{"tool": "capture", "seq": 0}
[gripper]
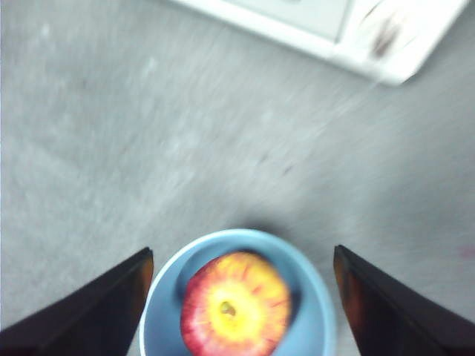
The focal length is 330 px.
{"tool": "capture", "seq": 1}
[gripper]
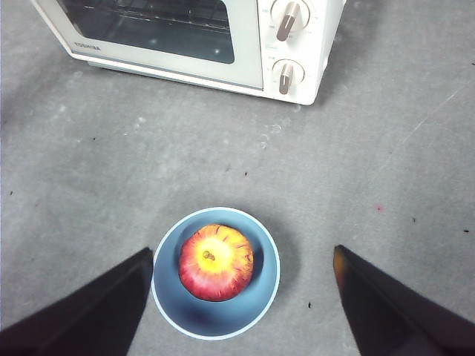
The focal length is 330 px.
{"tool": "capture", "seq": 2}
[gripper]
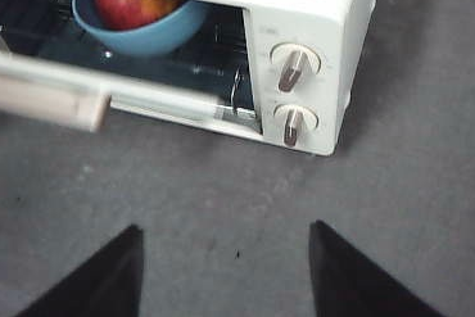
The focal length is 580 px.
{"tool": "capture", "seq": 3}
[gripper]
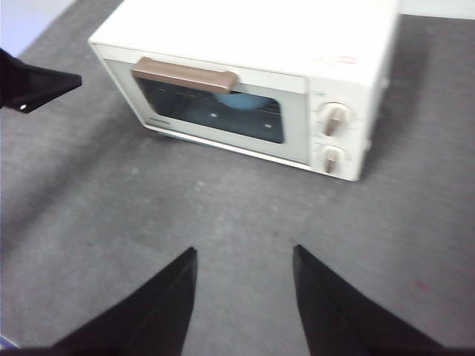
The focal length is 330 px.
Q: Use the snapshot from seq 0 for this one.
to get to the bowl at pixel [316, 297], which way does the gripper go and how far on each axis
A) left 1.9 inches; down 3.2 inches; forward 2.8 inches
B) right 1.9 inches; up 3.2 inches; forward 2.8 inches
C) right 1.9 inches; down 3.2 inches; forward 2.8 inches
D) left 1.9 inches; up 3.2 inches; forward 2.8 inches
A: C
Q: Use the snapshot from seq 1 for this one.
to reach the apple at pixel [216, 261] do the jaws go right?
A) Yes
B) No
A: B
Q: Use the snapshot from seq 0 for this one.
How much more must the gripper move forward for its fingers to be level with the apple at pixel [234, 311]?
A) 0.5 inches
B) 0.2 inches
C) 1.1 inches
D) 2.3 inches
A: D
